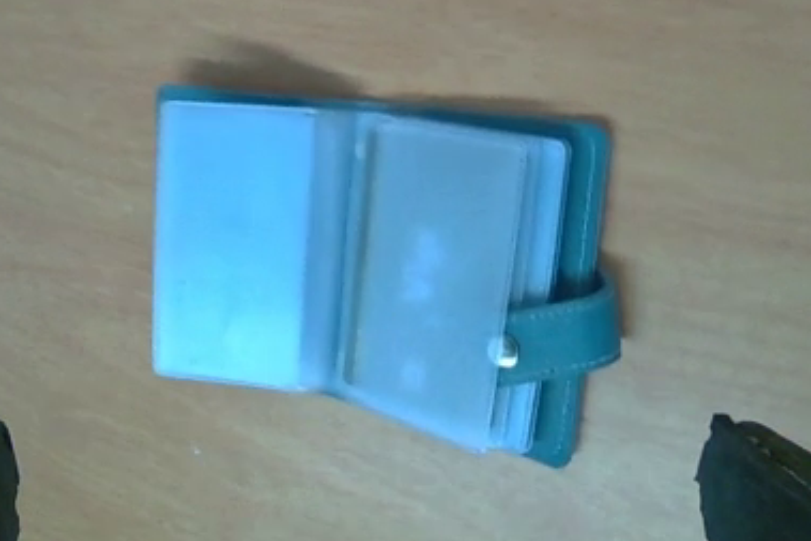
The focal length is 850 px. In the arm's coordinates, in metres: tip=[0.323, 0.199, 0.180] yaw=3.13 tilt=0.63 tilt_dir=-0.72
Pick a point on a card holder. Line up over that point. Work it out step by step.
Card holder: at (388, 259)
Spot straight below the gripper: (638, 257)
Error right in the picture ≈ -0.073 m
Error up in the picture ≈ -0.005 m
Picture right, in the arm's axes = (cos(yaw), sin(yaw)) = (cos(3.13), sin(3.13)) = (-1.000, 0.012)
Picture up, in the arm's axes = (-sin(yaw), cos(yaw)) = (-0.012, -1.000)
Move = error right × picture right + error up × picture up = -0.073 × (-1.000, 0.012) + (-0.005) × (-0.012, -1.000) = (0.073, 0.004) m
New position = tip + move = (0.323, 0.199) + (0.073, 0.004) = (0.396, 0.203) m
Distance to move = √(0.073² + 0.004²) = 0.073 m
Already lined up (within 0.02 m)? 0.073 ≥ 0.02, so no
